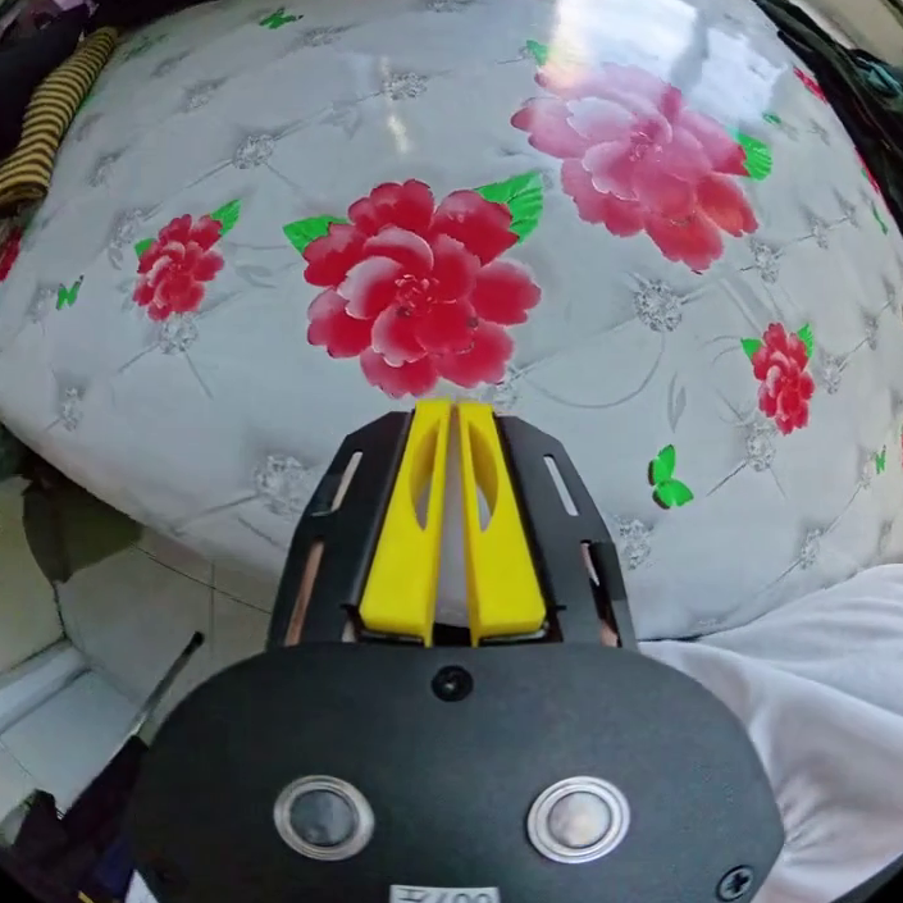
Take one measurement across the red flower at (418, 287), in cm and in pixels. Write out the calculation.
Physical size ≈ 14.0 cm
Edges: (320, 293), (531, 281)
Size in pixels = √((531 − 320)² + (293 − 281)²) = 211 px
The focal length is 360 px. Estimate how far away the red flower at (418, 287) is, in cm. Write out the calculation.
Distance from the camera = focal length × physical size / size in pixels = 360 × 14.0 / 211 = 23.9 cm
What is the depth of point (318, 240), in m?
0.226
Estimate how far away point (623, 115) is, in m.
0.242
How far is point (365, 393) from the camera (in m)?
0.217
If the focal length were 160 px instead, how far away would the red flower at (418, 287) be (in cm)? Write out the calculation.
Distance from the camera = focal length × physical size / size in pixels = 160 × 14.0 / 211 = 10.6 cm
